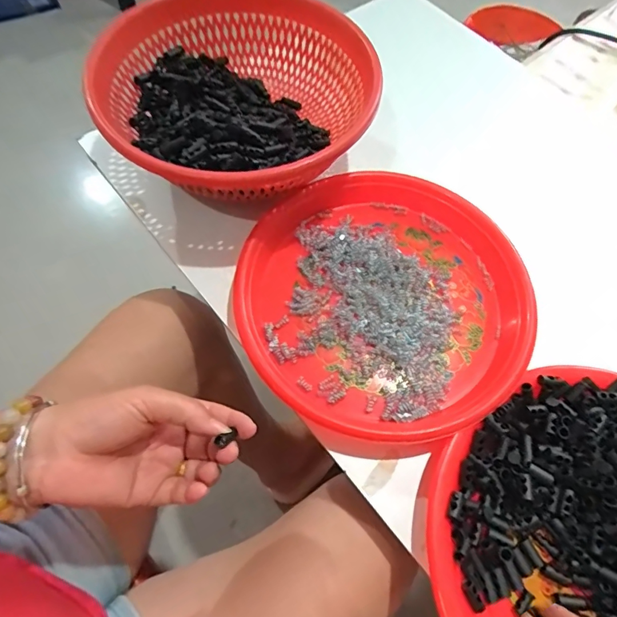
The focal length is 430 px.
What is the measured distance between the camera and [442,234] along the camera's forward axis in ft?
1.382

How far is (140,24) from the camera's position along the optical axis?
402 millimetres

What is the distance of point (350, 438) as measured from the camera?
327mm

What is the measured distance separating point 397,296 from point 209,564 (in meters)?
0.301

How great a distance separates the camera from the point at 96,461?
273 millimetres

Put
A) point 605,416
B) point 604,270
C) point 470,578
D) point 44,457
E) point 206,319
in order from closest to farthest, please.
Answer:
point 44,457, point 470,578, point 605,416, point 206,319, point 604,270

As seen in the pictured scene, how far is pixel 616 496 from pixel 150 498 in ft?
1.042

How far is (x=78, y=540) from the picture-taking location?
15.11 inches

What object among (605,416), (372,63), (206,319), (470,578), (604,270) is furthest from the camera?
(604,270)

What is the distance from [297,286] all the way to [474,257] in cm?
17.5

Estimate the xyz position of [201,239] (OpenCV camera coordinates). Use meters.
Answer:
(-0.102, -0.067, 0.416)

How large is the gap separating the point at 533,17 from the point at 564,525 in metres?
1.182

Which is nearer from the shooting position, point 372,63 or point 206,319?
point 372,63

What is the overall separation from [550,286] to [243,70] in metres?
0.498

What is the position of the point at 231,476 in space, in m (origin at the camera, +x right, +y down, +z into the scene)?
(-0.137, 0.302, 0.789)

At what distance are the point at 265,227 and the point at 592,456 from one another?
1.052 ft

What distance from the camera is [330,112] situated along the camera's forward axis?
45.7cm

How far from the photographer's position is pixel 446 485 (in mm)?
313

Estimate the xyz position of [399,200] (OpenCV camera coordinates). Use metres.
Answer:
(0.093, -0.109, 0.428)

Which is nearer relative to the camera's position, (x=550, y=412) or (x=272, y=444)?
(x=550, y=412)

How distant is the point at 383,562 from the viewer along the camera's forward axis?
0.331 m

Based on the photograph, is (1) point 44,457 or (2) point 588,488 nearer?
(1) point 44,457

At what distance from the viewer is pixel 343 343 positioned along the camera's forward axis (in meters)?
0.370
